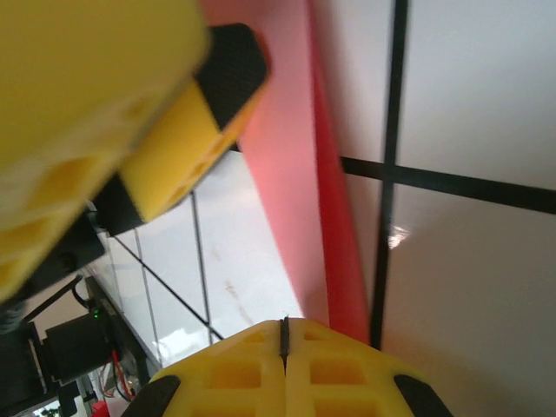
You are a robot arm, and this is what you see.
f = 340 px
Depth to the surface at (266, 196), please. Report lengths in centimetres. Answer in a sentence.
From the viewpoint of this photo, the surface at (266, 196) is 11.0 cm away.
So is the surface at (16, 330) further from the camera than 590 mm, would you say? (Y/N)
N.
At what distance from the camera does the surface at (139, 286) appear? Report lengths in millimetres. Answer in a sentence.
From the lens, the surface at (139, 286) is about 280 mm away.
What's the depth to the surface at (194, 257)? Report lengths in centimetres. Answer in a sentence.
The camera sees the surface at (194, 257) at a depth of 17.6 cm.
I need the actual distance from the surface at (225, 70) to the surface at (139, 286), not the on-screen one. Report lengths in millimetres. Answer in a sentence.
The direct distance between the surface at (225, 70) and the surface at (139, 286) works out to 236 mm.
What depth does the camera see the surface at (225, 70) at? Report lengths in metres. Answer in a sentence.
The distance between the lens and the surface at (225, 70) is 0.091 m.
